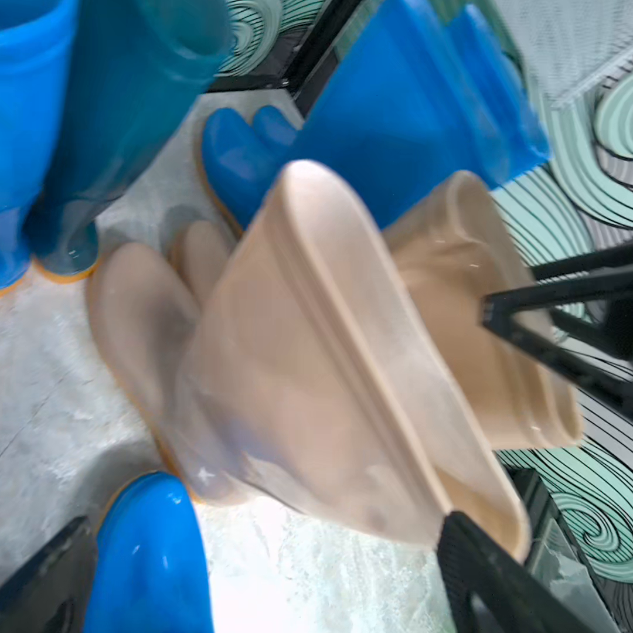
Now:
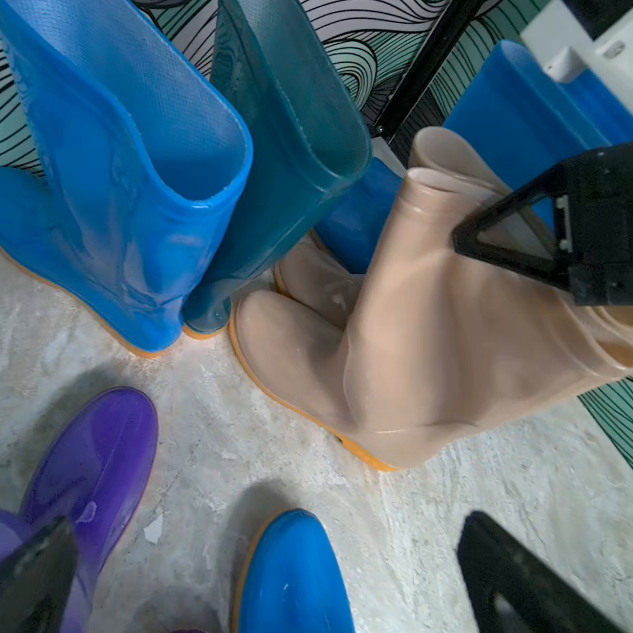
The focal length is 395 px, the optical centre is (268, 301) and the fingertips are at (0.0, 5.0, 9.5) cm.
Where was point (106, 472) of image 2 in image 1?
out of view
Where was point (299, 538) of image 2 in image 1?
[161, 499]
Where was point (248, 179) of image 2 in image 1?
[76, 34]
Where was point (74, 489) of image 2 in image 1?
out of view
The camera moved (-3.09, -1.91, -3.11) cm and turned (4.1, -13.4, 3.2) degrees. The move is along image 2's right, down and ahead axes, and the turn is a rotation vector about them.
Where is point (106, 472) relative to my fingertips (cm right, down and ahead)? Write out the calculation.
Match in image 1: out of view, so can't triangulate
Estimated depth ≈ 30.1 cm
Right of the camera ≈ -12.4 cm
Down from the camera ≈ 12.2 cm
From the fingertips = (right, down, depth) - fingertips = (-12.4, 12.2, 30.1) - (0.0, 5.0, 9.5) = (-12.4, 7.2, 20.6) cm
Would the fingertips close on that exact spot? no
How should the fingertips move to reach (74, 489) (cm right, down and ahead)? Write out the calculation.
Match in image 1: out of view, so can't triangulate
Estimated depth ≈ 29.4 cm
Right of the camera ≈ -14.5 cm
Down from the camera ≈ 13.1 cm
From the fingertips = (right, down, depth) - fingertips = (-14.5, 13.1, 29.4) - (0.0, 5.0, 9.5) = (-14.5, 8.1, 19.9) cm
Would the fingertips close on that exact spot? no
